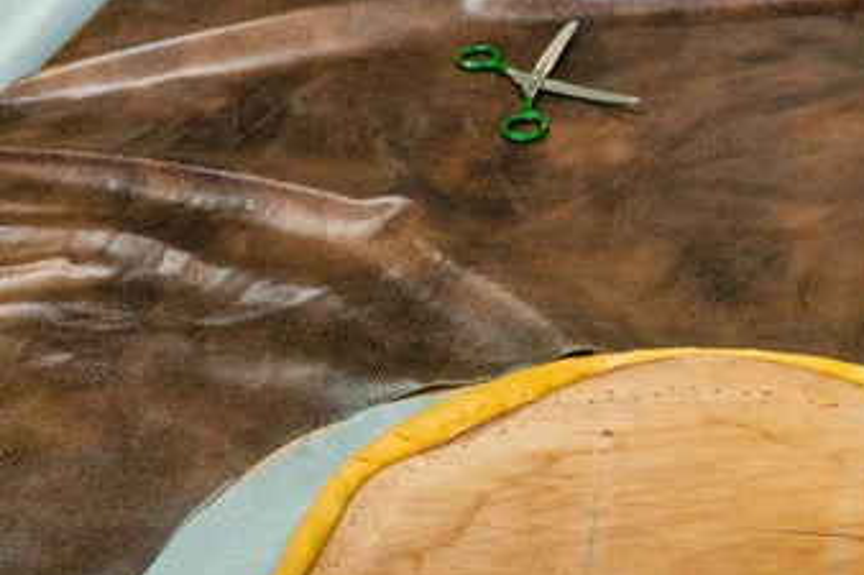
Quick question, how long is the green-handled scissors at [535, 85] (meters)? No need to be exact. 0.19 m
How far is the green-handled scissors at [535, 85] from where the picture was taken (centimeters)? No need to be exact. 231 cm
